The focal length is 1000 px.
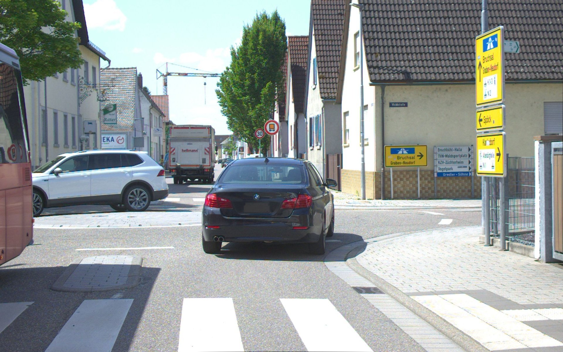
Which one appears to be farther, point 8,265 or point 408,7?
point 408,7

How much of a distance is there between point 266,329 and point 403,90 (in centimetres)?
2438

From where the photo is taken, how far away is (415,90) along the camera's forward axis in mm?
32579

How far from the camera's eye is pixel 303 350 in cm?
791

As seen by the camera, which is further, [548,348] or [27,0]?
[27,0]

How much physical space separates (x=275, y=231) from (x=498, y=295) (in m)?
4.18

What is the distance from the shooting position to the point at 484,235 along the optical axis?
17.8 m

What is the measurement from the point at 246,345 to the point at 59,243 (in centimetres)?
1010

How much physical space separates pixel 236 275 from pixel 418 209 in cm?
1518

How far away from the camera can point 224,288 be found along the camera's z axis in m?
11.5

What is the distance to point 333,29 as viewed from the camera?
48796 millimetres

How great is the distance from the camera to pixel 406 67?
107ft

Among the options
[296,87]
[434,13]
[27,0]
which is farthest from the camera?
[296,87]

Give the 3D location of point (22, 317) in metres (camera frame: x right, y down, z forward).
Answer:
(-2.43, 1.36, 9.49)

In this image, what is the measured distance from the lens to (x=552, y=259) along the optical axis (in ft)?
44.2

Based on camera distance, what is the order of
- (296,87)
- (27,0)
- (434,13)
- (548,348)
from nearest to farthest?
1. (548,348)
2. (27,0)
3. (434,13)
4. (296,87)

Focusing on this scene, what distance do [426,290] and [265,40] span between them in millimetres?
48662

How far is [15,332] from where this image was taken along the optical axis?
28.7 feet

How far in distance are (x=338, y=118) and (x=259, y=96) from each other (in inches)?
551

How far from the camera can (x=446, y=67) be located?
1293 inches

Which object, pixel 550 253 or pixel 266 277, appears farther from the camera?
pixel 550 253

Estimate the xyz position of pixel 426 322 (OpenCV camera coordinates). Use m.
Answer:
(1.37, 1.39, 9.40)

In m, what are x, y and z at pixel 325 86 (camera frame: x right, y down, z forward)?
(2.26, -4.16, 49.00)
